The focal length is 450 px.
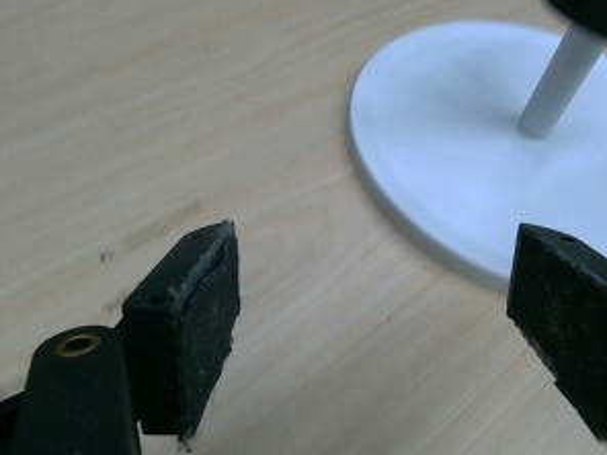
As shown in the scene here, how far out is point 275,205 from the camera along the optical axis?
218 millimetres

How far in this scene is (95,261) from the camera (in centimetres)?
19.8

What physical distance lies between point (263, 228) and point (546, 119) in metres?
0.159

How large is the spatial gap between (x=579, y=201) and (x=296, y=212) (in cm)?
14.4

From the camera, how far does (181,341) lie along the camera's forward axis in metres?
0.072

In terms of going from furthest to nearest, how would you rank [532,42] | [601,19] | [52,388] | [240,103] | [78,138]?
[532,42] → [240,103] → [78,138] → [601,19] → [52,388]

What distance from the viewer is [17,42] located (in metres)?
0.292

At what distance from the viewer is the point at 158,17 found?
31.4cm

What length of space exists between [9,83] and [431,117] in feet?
0.804

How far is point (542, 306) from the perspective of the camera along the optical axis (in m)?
0.087

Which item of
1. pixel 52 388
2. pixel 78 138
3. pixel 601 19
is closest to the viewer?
pixel 52 388

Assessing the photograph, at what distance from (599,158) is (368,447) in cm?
19.8

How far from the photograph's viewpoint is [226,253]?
94mm

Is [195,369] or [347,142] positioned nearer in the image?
[195,369]

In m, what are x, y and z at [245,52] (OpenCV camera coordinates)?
(-0.038, -0.115, 0.292)

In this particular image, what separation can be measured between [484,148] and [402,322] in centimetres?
11.1

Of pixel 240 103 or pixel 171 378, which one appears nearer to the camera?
pixel 171 378

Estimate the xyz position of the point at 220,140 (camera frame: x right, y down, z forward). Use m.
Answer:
(-0.044, -0.047, 0.242)

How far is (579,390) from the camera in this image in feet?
0.249

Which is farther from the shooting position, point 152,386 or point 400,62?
point 400,62

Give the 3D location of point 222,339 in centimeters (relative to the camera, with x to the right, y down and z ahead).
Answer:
(-1.6, 2.3, 9.1)

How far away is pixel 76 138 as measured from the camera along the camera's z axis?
0.787 ft

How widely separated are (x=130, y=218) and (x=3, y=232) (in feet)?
0.175
